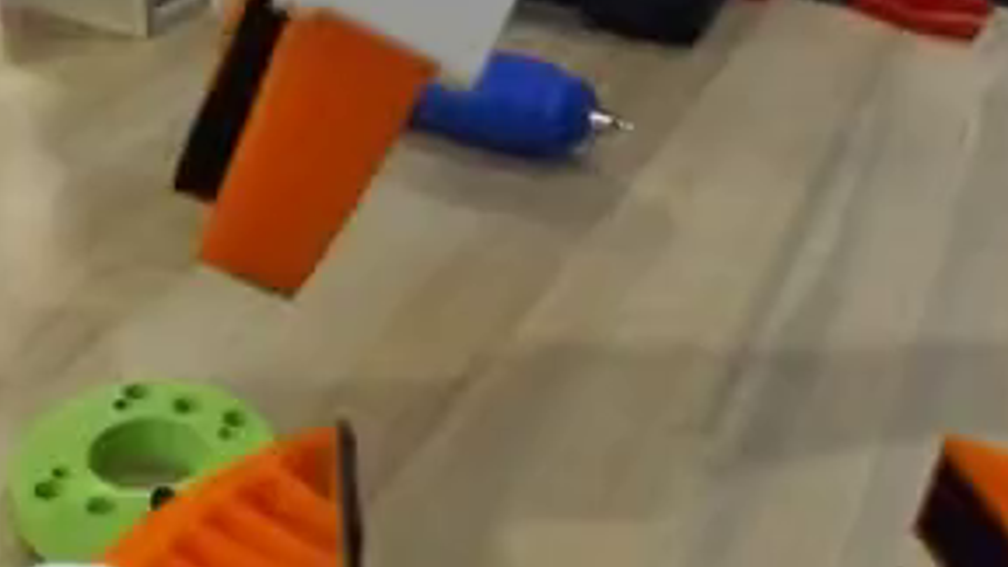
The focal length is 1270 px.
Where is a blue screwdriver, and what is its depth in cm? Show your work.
Location: (533, 113)
Opposite edges: (512, 152), (535, 60)
Span in pixels = √((535 − 512)² + (152 − 60)²) = 95 px
True span ≈ 4.7 cm
Depth = focal length × true span ÷ span in pixels = 1270 × 4.7 ÷ 95 = 62.8 cm
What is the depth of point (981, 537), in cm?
15.6
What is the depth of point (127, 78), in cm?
71.4
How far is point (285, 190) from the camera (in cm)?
24.5
